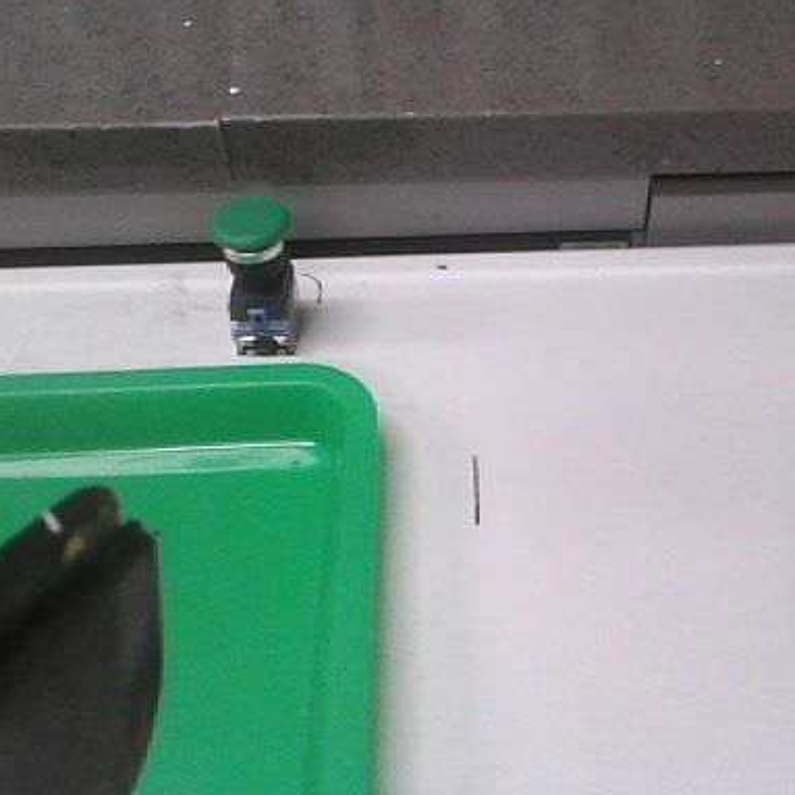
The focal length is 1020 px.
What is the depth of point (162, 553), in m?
0.427
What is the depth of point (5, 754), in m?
0.085
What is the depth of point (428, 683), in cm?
38.4
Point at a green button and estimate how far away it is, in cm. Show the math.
Location: (252, 223)
Edge pixels: (210, 225), (287, 225)
Span in the image = 287 - 210 = 77 px
Physical span: about 3.6 cm
Depth = focal length * physical span / span in the image = 1020 * 3.6 / 77 = 47.7 cm
